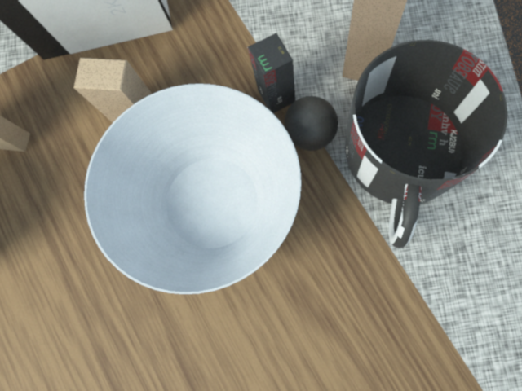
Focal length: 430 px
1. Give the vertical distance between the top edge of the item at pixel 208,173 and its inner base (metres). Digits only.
0.056
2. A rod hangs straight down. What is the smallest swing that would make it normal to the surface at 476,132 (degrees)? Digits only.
89
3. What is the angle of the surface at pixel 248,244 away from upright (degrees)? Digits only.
31
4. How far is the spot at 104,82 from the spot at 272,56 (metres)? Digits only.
0.108
